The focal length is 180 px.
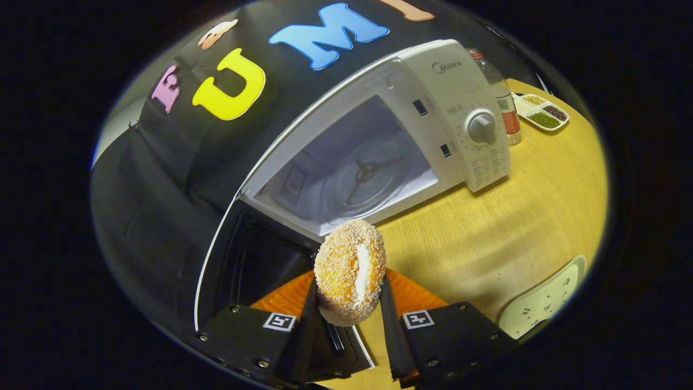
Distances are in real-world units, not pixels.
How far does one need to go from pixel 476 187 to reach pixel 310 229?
12.75 inches

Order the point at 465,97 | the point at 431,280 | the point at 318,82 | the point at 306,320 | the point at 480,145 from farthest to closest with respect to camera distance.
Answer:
the point at 318,82, the point at 431,280, the point at 480,145, the point at 465,97, the point at 306,320

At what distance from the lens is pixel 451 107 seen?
0.13m

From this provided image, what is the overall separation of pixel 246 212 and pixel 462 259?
334 mm

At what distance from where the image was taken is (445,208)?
0.25 metres

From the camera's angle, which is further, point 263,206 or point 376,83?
point 263,206

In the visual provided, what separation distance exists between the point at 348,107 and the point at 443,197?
0.22m

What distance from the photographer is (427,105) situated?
151 mm

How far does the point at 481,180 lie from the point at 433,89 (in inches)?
6.20

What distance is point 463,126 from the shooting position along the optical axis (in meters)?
0.14

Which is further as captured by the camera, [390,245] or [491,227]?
[390,245]

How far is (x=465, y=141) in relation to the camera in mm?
152

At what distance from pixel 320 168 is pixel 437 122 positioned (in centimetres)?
33.8

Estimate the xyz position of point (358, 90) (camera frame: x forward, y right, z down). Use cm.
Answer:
(14.6, 1.1, -12.7)

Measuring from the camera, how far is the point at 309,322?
0.218 ft

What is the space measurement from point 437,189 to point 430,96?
172 mm

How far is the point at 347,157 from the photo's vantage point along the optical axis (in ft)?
1.46

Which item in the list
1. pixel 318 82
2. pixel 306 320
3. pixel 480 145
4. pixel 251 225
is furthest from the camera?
pixel 318 82

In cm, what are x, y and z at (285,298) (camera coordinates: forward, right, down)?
(8.7, -3.9, 7.1)

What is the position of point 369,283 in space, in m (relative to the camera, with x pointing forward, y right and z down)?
(0.104, 0.014, 0.065)

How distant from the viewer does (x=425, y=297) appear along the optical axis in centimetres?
8.2

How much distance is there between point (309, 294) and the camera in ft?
0.32

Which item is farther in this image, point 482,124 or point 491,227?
point 491,227
